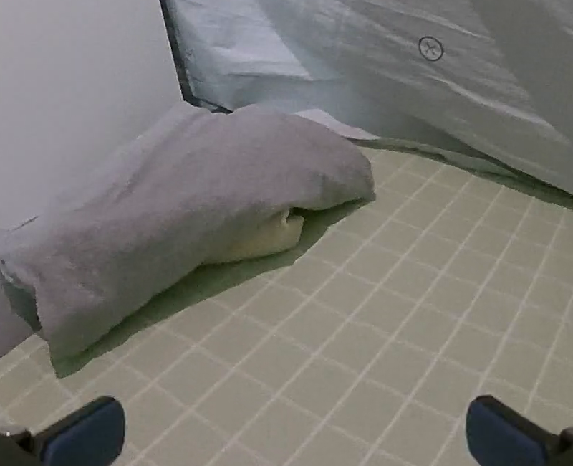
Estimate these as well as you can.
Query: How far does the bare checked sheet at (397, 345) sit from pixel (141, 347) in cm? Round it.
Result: 21
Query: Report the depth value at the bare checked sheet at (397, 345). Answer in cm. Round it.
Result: 41
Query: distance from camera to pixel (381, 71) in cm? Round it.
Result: 54
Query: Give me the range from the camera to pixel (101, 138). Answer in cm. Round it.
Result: 63
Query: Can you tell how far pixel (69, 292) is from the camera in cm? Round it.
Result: 38
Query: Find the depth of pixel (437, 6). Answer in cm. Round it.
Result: 45
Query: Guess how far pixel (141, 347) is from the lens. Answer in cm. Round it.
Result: 42
